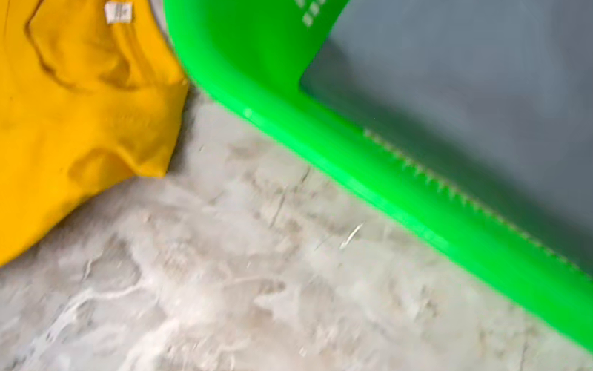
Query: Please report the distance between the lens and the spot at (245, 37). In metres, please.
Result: It's 0.24 metres away.
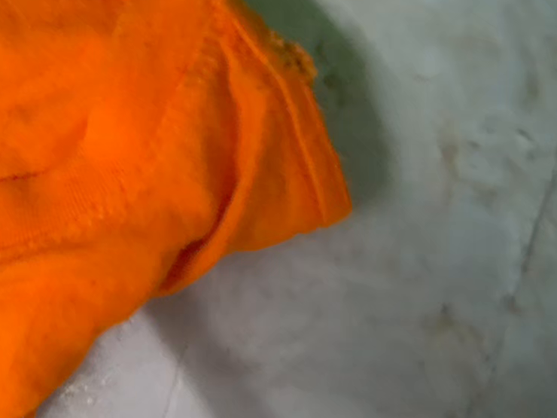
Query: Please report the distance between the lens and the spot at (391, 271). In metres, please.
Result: It's 0.14 metres away.
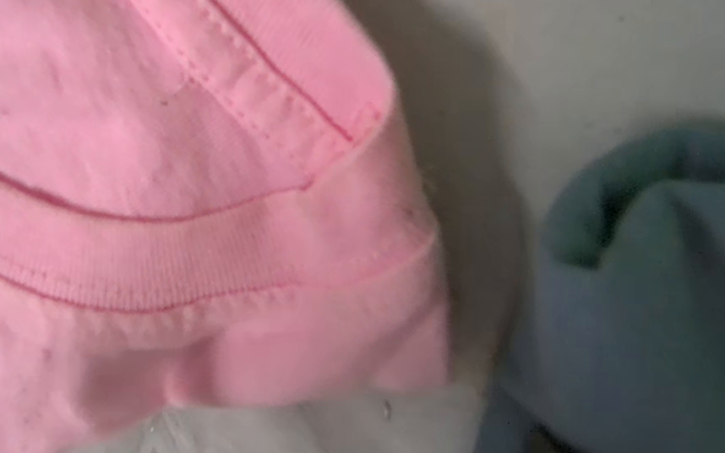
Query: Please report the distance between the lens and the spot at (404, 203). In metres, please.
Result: It's 0.09 metres away.
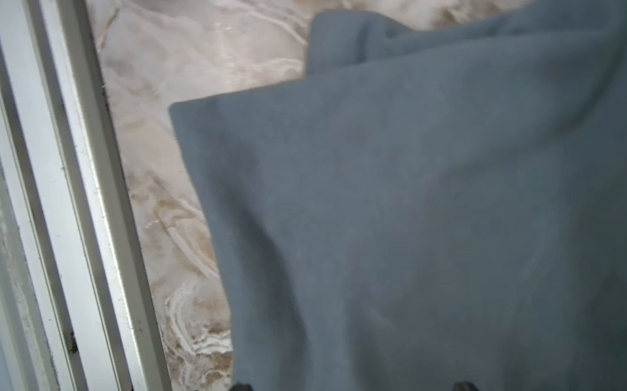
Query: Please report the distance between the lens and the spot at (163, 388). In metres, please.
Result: It's 0.19 metres away.
